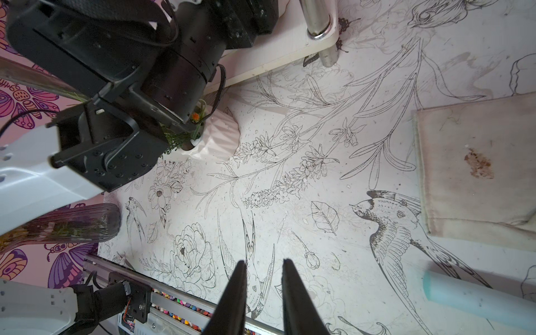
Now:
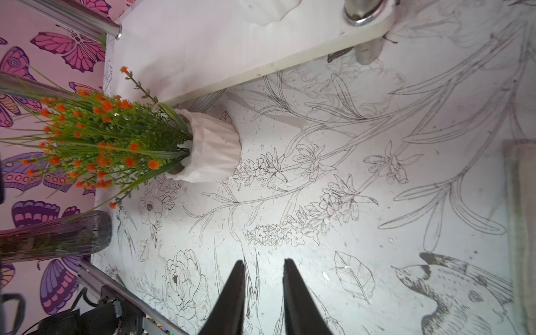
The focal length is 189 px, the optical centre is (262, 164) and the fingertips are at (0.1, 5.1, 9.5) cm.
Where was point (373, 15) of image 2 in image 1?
[324, 32]
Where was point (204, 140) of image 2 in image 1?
[212, 123]
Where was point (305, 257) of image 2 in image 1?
[290, 210]
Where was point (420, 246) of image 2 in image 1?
[367, 187]
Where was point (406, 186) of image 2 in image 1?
[357, 147]
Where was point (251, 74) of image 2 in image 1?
[248, 74]
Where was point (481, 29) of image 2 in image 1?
[396, 42]
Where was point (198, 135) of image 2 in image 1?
[208, 119]
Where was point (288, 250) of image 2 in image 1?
[277, 207]
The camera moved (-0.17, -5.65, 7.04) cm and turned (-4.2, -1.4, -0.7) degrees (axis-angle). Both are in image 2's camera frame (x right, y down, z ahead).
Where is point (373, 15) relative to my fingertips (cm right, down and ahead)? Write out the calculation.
Same point in image 1: (324, 32)
Lens distortion: small
Corrected for the turn = (324, 32) rotated by (4.2, 1.4, 0.7) degrees = (335, 10)
Shift in x = 335 - 373 = -38 px
Pixels from centre = 335 - 262 = 73 px
Depth = (focal length × move right - pixels from centre × move ahead) / shift = (189 × (-0.17) - 73 × 7.04) / (-38) = (-32.13 - 513.92) / (-38) = -546.05 / (-38) = 14.4 cm
Right of the camera ≈ 8.5 cm
Down from the camera ≈ -10.6 cm
From the fingertips = (right, down, depth) - fingertips = (8.5, -10.6, 14.4) - (0.1, 5.1, 9.5) = (8.4, -15.7, 4.9) cm
Would the fingertips close on that exact spot? no
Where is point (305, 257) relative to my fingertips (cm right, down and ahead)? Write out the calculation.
Same point in image 1: (290, 210)
Lens distortion: small
Corrected for the turn = (290, 210) rotated by (4.2, 1.4, 0.7) degrees = (294, 196)
Shift in y = 196 - 257 = -61 px
Pixels from centre = 196 - 164 = 32 px
Depth = (focal length × move down - pixels from centre × move ahead) / shift = (189 × (-5.65) - 32 × 7.04) / (-61) = (-1067.85 - 225.28) / (-61) = -1293.13 / (-61) = 21.2 cm
Right of the camera ≈ 4.9 cm
Down from the camera ≈ 9.8 cm
From the fingertips = (right, down, depth) - fingertips = (4.9, 9.8, 21.2) - (0.1, 5.1, 9.5) = (4.8, 4.7, 11.7) cm
Would the fingertips close on that exact spot? no
